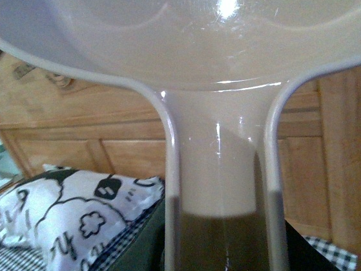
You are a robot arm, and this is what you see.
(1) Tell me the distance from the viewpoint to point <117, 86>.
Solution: 3.5 inches
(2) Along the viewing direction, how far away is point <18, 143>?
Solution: 42.6 inches
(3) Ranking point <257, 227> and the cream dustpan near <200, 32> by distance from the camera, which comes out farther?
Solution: the cream dustpan near <200, 32>
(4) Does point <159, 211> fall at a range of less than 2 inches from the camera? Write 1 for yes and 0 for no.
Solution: 0
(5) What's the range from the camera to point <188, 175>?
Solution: 3.4 inches
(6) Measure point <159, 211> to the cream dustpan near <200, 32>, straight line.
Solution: 4.0 inches
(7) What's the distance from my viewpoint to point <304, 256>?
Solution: 2.5 inches
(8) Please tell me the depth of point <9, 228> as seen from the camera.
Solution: 30.8 inches
